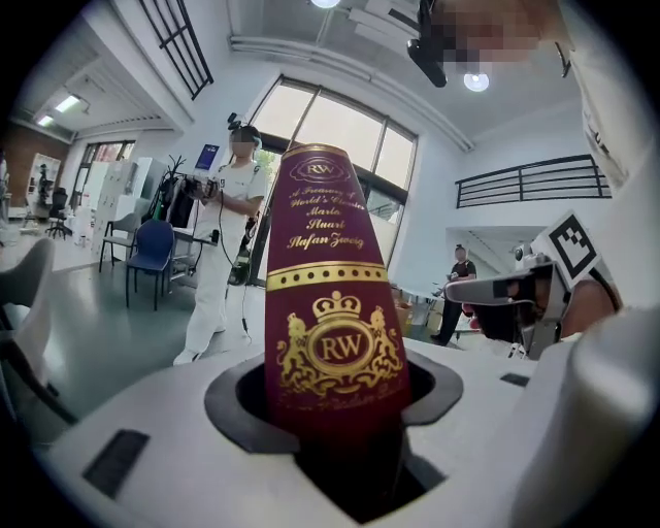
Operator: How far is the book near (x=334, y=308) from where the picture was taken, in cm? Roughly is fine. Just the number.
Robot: 5
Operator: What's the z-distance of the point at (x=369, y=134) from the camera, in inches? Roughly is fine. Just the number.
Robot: 112
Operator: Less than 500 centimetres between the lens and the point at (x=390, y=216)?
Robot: Yes.
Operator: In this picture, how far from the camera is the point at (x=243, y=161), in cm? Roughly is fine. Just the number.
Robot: 92
